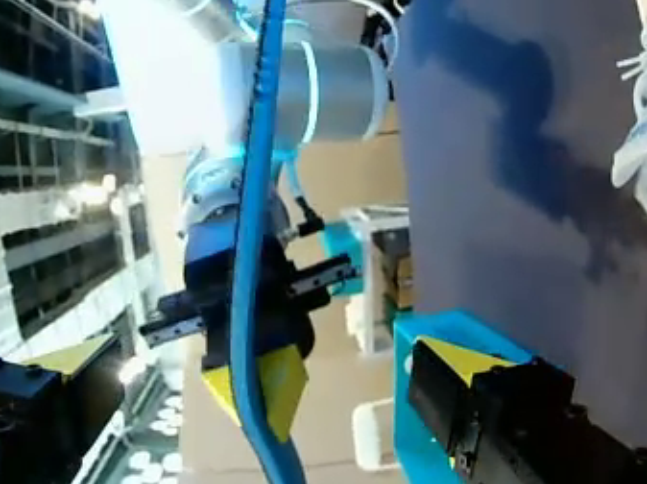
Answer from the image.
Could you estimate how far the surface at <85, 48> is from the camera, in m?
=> Approximately 5.897 m.
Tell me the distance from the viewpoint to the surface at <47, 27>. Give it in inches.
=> Approximately 191.0 in.
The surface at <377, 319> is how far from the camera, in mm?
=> Approximately 2189 mm.
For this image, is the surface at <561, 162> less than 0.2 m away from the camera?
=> Nope.
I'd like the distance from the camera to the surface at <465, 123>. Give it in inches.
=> Approximately 25.8 in.
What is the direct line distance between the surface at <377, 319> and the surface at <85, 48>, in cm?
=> Approximately 709.1 cm.
